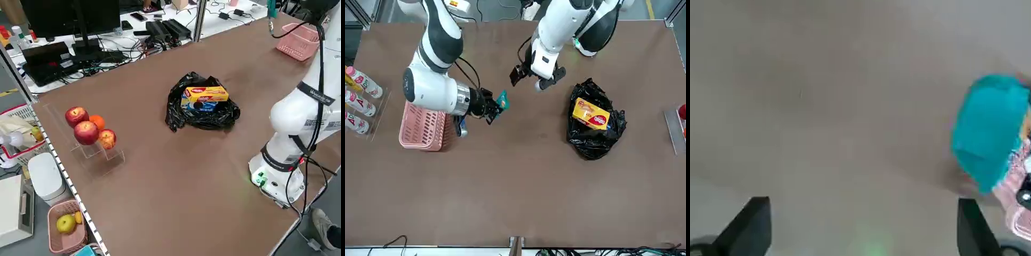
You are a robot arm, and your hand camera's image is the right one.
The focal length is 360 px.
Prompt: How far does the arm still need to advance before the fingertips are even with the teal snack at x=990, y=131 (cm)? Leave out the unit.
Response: 8.1

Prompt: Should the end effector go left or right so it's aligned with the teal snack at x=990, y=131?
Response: right

